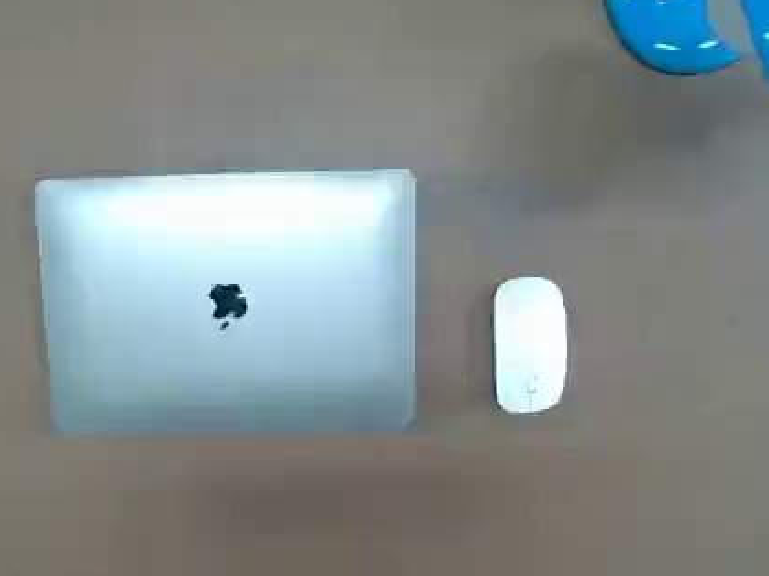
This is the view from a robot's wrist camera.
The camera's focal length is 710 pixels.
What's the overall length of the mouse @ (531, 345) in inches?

~4.4 inches

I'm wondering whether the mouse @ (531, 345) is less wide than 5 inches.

yes

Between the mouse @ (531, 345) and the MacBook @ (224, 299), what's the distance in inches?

~10.0 inches

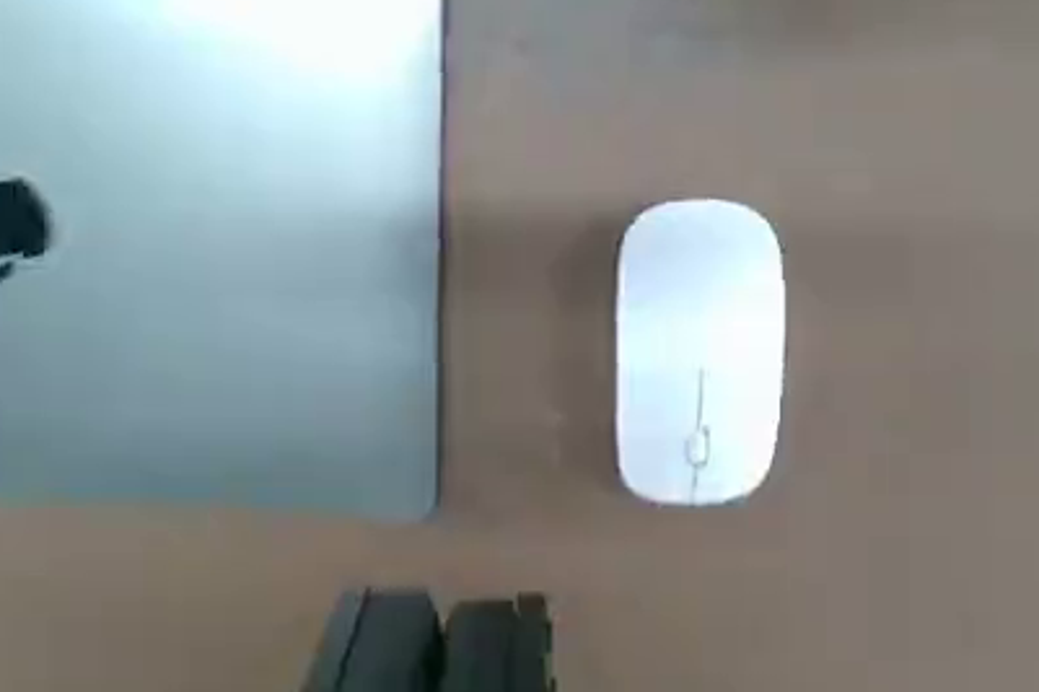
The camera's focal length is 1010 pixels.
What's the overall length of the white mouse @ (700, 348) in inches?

~4.4 inches

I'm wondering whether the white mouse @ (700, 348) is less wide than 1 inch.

no

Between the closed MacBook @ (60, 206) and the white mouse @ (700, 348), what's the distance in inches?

~9.2 inches

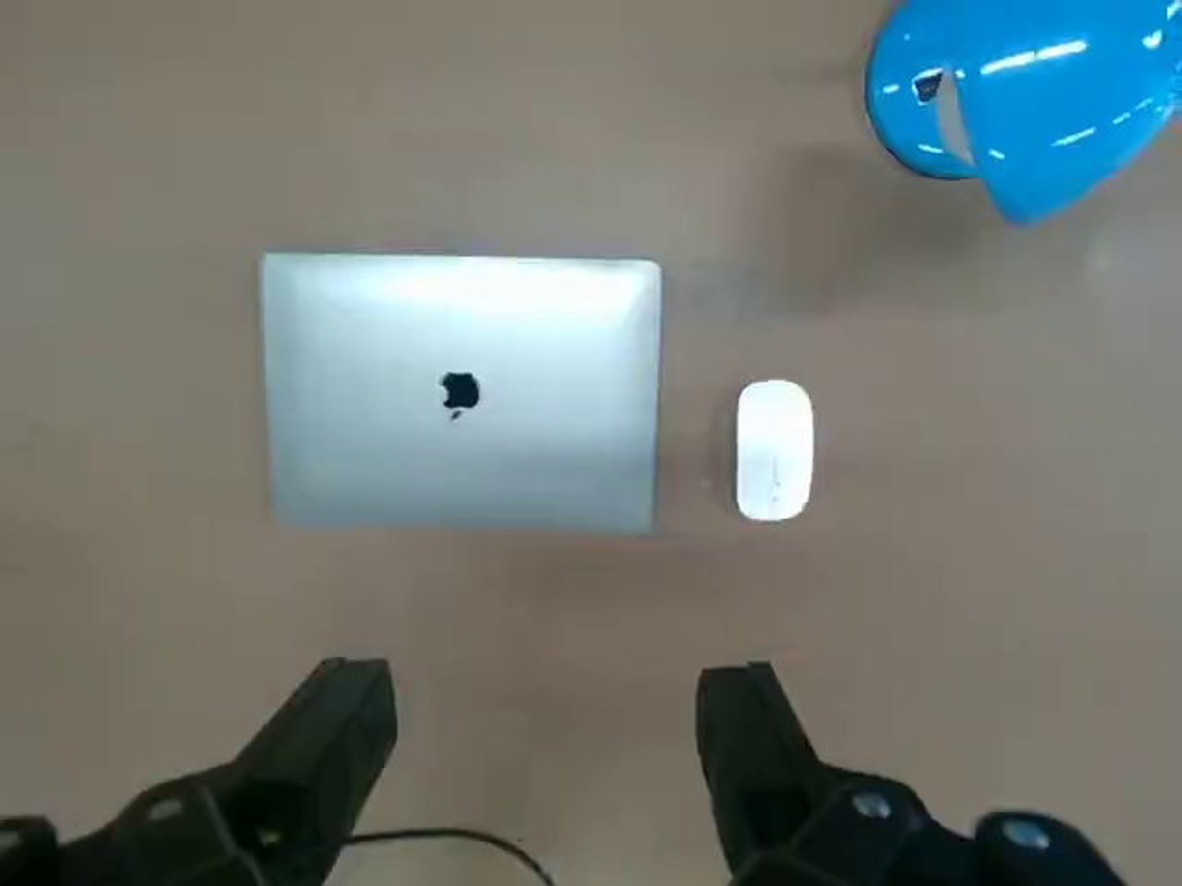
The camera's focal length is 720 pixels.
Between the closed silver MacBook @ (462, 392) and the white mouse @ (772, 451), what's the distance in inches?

~9.7 inches

